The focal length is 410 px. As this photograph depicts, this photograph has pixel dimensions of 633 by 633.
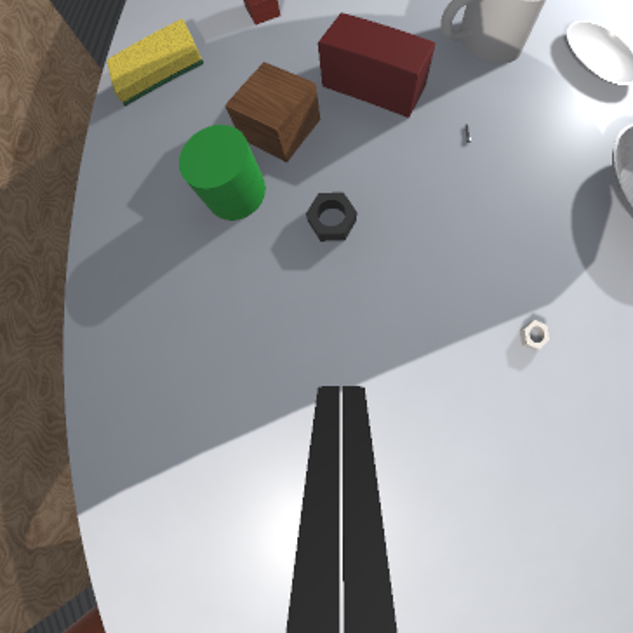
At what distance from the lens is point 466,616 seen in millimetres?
255

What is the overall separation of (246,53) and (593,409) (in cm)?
44.1

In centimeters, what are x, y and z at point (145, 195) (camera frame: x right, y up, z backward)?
(-14.8, 10.1, -32.5)

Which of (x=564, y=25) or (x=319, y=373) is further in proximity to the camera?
(x=564, y=25)

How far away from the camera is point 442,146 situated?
1.008ft

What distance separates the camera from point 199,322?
0.305 m

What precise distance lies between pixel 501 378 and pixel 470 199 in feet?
0.460

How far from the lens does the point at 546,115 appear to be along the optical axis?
30.3 cm

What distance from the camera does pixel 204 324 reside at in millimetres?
305

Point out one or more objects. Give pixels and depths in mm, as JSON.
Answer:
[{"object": "nut", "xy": [331, 204], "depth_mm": 300}, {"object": "cube", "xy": [275, 110], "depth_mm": 270}, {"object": "block", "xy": [374, 63], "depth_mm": 264}, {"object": "sponge", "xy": [153, 61], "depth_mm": 318}, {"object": "mug", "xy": [496, 11], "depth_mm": 254}, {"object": "cylinder", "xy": [223, 171], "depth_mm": 255}]

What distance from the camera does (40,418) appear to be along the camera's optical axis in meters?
0.524

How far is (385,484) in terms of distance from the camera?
0.278 meters

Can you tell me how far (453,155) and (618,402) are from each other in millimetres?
245

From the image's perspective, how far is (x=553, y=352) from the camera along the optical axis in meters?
0.278

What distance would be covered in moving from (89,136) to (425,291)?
348 mm

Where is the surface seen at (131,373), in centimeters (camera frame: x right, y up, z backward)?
(-14.7, -4.6, -30.5)
